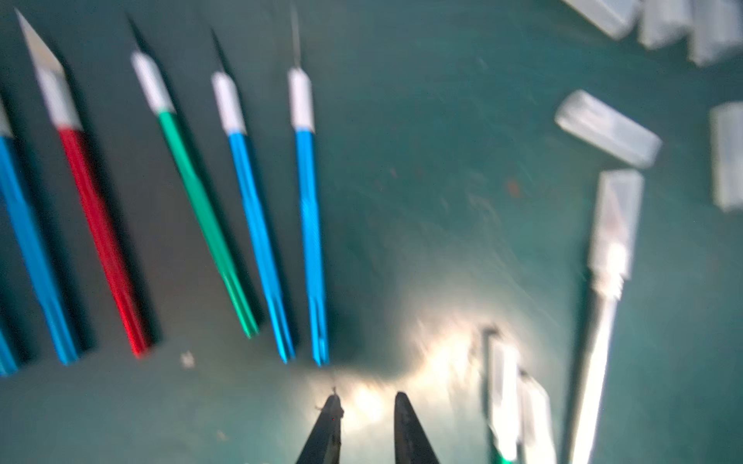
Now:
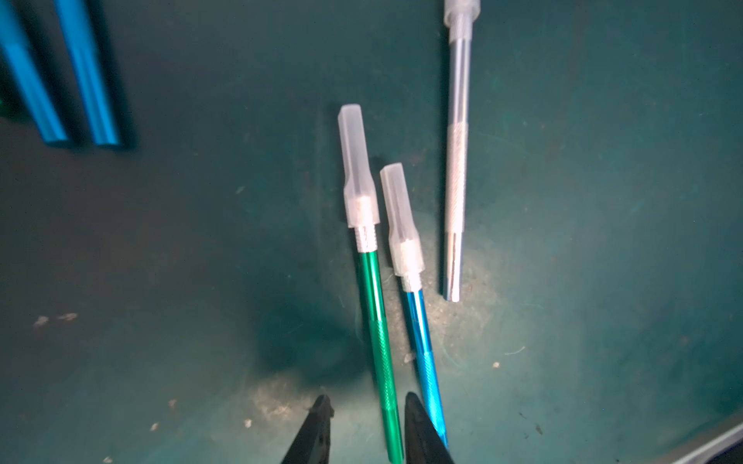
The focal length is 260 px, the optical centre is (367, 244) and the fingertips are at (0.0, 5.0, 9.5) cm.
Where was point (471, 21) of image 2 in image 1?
[622, 280]
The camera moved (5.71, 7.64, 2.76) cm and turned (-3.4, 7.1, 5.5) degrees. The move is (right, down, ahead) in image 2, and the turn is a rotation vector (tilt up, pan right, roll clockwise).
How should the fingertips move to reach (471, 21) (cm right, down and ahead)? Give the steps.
Same point in image 1: (622, 280)
Lens distortion: small
Without the rotation = (622, 280) rotated by (3.4, -7.1, -5.5) degrees = (566, 241)
Shift in y = 241 − 21 = 220 px
Pixels from centre = 241 − 244 = -3 px
Depth = (focal length × move down − pixels from centre × move ahead) ÷ shift = (260 × 7.64 − (-3) × 2.76) ÷ 220 = (1986.4 − (-8.28)) ÷ 220 = 1994.68 ÷ 220 = 9.1 cm
Right of the camera ≈ 3.6 cm
Down from the camera ≈ -7.3 cm
Offset = (right, down, depth) − fingertips = (3.6, -7.3, 9.1) − (0.0, 5.0, 9.5) = (3.6, -12.3, -0.4) cm
Would closing now pinch that exact spot? no
